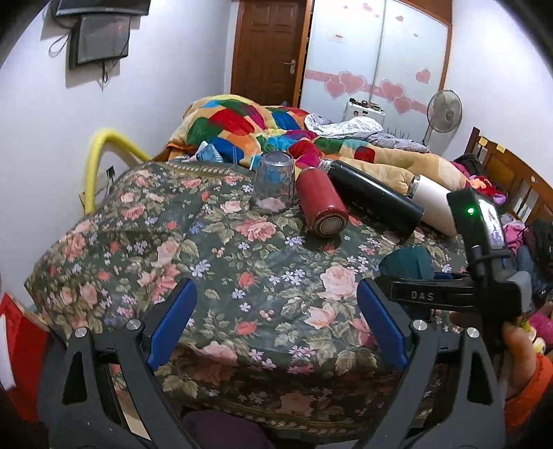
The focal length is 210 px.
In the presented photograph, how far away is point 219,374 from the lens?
0.705 feet

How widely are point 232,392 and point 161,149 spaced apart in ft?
5.67

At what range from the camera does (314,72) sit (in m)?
1.65

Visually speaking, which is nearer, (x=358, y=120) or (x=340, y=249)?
(x=340, y=249)

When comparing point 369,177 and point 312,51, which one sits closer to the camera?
point 369,177

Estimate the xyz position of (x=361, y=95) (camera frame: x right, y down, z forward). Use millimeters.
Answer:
(825, -1249, 1693)

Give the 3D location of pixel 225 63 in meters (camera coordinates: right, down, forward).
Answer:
(-0.659, -2.044, 2.114)

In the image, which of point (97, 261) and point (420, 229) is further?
point (420, 229)

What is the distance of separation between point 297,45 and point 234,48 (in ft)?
2.59

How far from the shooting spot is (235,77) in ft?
7.35

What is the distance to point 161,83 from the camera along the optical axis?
1.17 meters

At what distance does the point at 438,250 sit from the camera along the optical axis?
0.986 ft

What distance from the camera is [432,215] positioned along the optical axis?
1.027 ft

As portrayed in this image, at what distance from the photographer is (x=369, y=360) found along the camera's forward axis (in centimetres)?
17.3

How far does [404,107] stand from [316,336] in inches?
91.00

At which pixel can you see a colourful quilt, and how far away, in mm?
[242,124], 697 mm

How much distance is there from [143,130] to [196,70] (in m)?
0.94

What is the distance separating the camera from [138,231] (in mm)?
301

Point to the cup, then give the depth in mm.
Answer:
(409, 260), 199 mm

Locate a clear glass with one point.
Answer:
[274,183]
